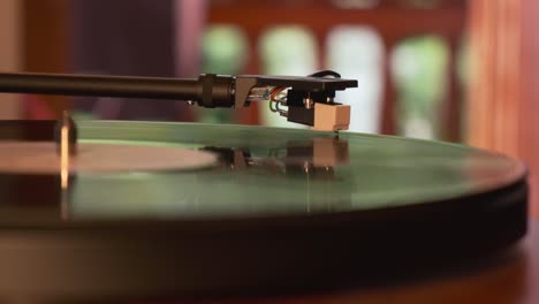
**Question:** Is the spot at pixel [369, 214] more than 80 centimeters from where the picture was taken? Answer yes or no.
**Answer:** No.

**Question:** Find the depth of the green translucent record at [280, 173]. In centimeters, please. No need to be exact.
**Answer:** 55 centimeters.

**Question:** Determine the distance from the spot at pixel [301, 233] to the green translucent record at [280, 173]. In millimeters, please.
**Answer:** 97 millimeters.

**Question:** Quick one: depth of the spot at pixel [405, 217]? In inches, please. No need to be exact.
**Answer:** 19 inches.

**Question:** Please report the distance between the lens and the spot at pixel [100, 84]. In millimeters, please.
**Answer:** 638 millimeters.

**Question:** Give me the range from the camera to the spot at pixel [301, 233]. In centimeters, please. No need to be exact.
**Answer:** 45 centimeters.

